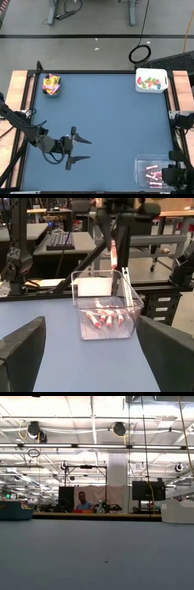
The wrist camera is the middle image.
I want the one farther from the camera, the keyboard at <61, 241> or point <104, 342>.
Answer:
the keyboard at <61, 241>
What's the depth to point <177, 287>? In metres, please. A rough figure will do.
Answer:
around 0.67 m
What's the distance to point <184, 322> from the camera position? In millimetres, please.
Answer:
around 1904 mm
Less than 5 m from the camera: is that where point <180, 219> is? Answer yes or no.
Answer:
yes
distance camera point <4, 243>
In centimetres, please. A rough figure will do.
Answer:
around 86 cm
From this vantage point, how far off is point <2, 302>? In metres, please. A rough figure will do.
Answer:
around 0.57 m
